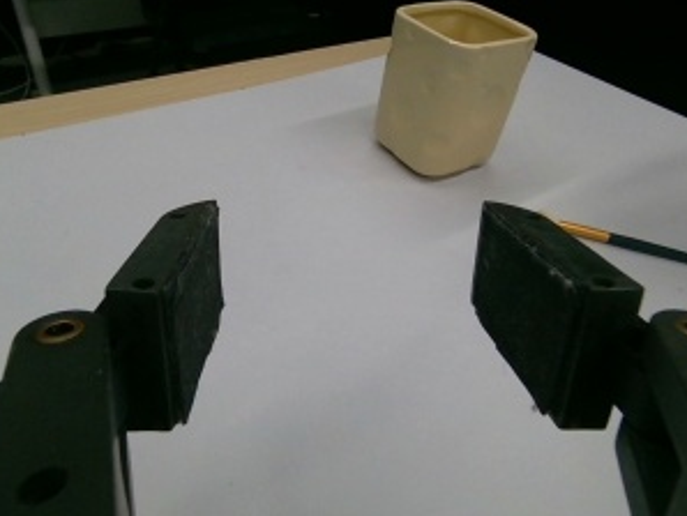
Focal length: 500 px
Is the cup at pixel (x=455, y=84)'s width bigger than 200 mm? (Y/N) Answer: N.
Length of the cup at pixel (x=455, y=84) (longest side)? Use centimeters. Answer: 14 cm, roughly.
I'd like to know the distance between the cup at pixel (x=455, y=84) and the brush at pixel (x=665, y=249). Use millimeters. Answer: Approximately 189 mm.
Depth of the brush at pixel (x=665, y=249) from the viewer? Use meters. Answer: About 0.35 m from the camera.
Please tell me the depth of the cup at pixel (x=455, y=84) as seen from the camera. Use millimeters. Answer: Roughly 339 mm from the viewpoint.
